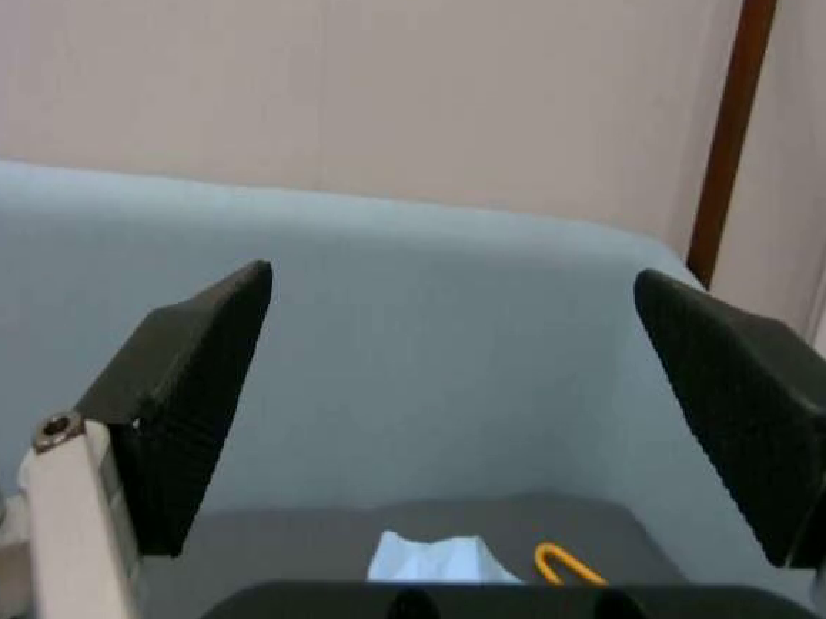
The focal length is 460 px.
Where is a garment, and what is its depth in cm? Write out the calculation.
Location: (438, 559)
Edges: (373, 556), (497, 558)
Apparent size = √((497 - 373)² + (558 - 556)²) = 124 px
True size ≈ 16.4 cm
Distance = focal length × true size / apparent size = 460 × 16.4 / 124 = 60.8 cm
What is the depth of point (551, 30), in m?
0.835
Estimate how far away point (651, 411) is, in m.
0.805
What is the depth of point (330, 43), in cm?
75.8
